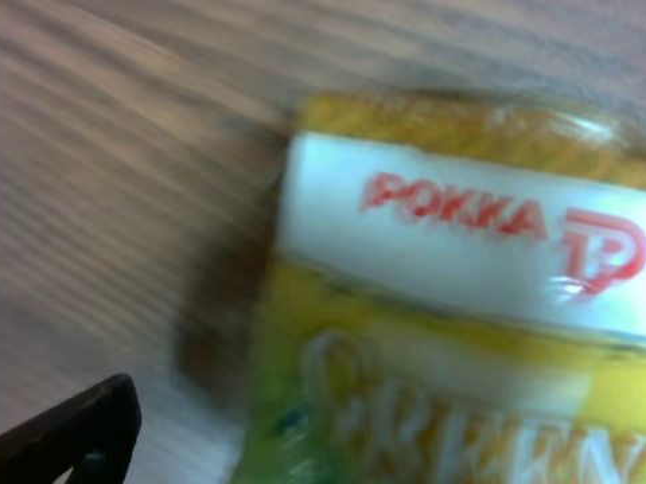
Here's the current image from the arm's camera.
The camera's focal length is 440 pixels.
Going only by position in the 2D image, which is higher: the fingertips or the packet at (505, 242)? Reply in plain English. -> The packet at (505, 242) is higher in the 2D image.
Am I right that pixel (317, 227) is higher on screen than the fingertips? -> Yes.
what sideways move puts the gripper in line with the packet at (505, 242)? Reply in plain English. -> The TCP must translate sideways to align with the packet at (505, 242), by 0.9 inches to the right.
